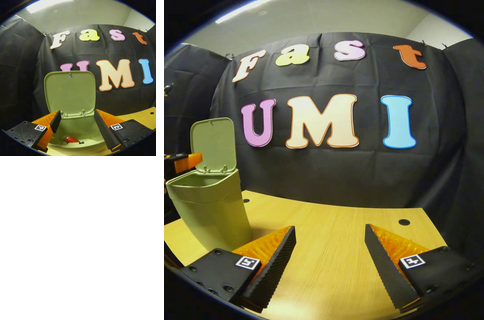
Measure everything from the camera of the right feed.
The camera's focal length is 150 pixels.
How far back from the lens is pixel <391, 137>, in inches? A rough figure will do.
23 in
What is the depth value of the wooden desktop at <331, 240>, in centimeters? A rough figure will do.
43 cm
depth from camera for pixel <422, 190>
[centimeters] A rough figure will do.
58 cm
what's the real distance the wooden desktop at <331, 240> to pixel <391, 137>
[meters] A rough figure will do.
0.55 m
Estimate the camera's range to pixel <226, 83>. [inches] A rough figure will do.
31 in
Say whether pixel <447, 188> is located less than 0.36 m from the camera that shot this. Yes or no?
no
